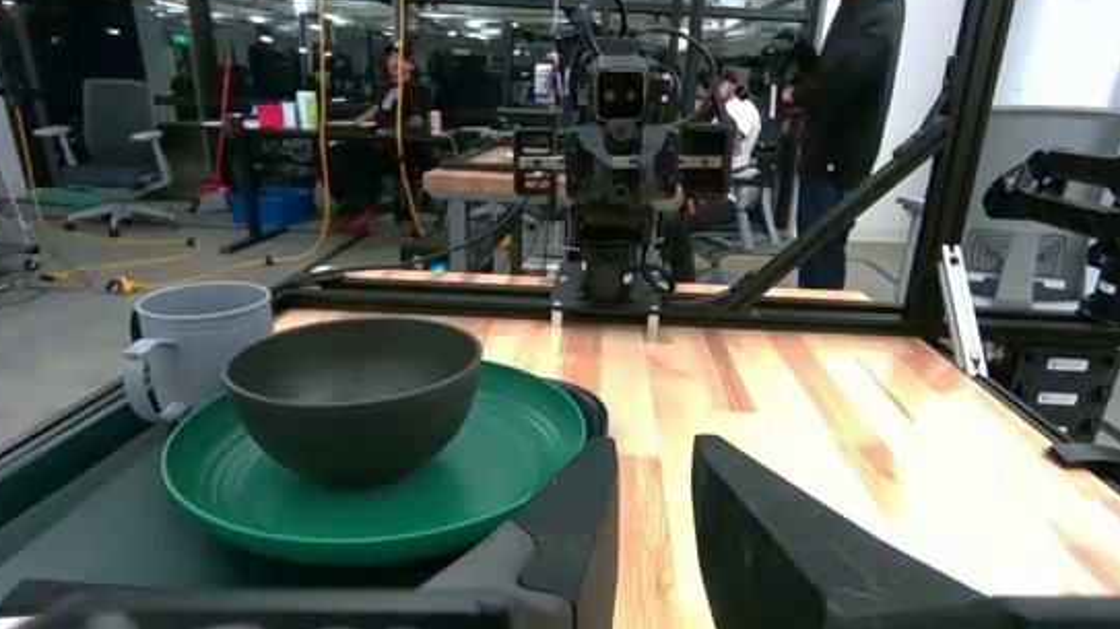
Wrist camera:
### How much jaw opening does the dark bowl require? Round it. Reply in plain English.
Around 12cm across.

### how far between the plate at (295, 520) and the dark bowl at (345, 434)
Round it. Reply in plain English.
It comes to 7cm.

